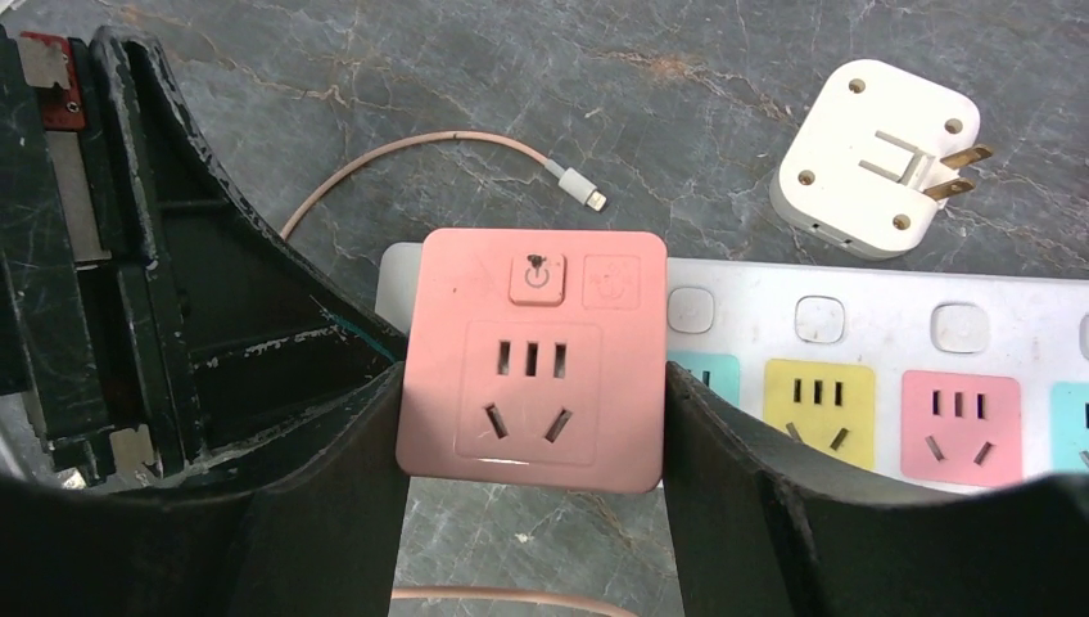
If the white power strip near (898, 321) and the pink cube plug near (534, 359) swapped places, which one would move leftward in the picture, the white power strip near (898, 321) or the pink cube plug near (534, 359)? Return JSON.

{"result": "the white power strip"}

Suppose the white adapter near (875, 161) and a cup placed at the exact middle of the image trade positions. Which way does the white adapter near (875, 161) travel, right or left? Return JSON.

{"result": "left"}

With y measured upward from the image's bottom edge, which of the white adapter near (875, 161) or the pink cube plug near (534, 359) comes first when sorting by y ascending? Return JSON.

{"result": "the pink cube plug"}

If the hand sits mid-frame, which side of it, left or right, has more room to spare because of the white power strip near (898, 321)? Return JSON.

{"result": "left"}

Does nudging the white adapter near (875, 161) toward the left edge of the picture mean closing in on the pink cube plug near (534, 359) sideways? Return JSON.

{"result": "yes"}

